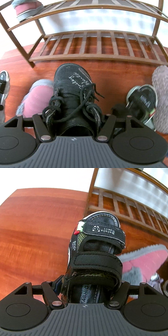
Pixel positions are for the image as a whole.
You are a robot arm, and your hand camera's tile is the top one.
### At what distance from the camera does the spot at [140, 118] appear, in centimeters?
19.2 centimeters

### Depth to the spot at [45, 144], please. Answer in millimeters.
45 millimeters

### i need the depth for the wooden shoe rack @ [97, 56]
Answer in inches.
14.1 inches

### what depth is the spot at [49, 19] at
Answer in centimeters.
42.8 centimeters

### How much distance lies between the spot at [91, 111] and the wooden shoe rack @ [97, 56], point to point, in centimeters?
29.8 centimeters

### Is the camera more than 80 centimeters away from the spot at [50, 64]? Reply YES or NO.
NO

